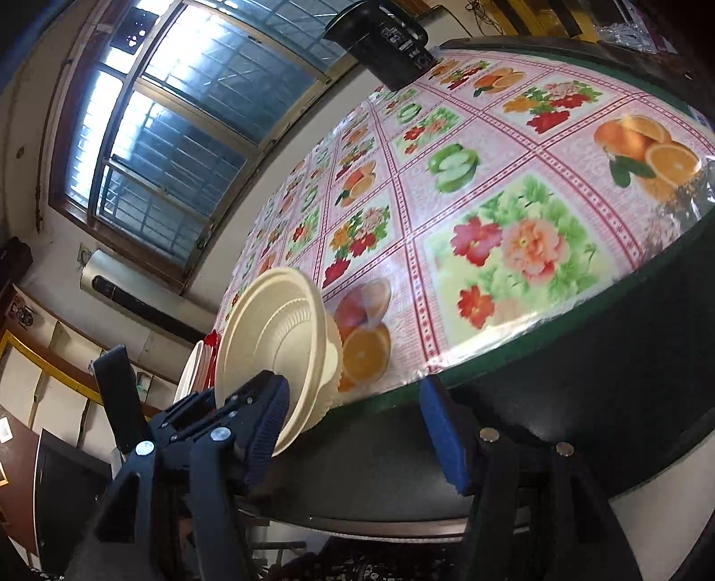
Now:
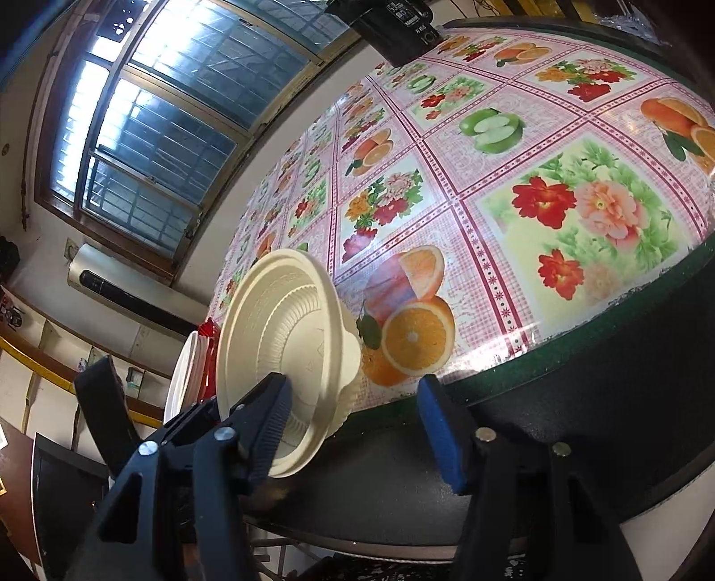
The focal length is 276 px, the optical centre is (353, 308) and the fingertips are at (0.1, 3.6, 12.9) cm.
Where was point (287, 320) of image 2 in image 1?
[280, 331]
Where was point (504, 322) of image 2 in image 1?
[426, 345]
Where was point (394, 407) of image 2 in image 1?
[358, 406]
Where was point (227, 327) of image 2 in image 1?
[226, 341]
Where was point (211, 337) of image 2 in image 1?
[214, 346]
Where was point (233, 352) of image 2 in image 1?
[230, 361]
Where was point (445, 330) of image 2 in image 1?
[383, 351]
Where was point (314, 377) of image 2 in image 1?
[300, 379]
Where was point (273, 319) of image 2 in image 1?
[267, 330]
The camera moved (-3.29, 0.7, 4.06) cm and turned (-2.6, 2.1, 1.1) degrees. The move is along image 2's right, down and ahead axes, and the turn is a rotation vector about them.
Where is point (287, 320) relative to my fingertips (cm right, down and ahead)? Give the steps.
Same point in image 1: (280, 331)
Lens distortion: too large to triangulate
Depth ≈ 20.8 cm
Right of the camera ≈ -5.1 cm
Down from the camera ≈ 1.0 cm
Offset = (right, down, depth) - fingertips = (-5.1, 1.0, 20.8) - (0.1, 3.6, 12.9) = (-5.2, -2.6, 7.9) cm
Would closing now pinch that exact spot? no
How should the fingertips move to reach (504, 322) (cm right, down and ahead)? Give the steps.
Same point in image 1: (426, 345)
Lens distortion: too large to triangulate
Depth ≈ 11.1 cm
Right of the camera ≈ 6.9 cm
Down from the camera ≈ 0.6 cm
Offset = (right, down, depth) - fingertips = (6.9, 0.6, 11.1) - (0.1, 3.6, 12.9) = (6.8, -3.0, -1.8) cm
Would closing now pinch that exact spot? no
